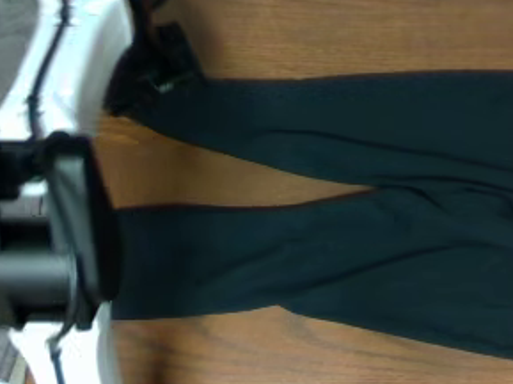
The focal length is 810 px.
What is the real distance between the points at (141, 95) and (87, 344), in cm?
32.6
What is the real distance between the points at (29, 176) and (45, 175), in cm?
4.4
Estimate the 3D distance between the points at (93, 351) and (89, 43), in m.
0.225
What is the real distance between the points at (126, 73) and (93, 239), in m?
0.301
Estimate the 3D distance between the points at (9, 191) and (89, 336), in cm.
11.6
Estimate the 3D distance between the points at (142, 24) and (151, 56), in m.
0.070
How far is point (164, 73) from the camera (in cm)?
82.6
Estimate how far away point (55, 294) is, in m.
0.544
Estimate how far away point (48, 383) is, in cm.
59.7
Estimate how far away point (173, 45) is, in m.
0.838
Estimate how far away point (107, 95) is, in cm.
82.5
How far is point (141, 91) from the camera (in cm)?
82.6
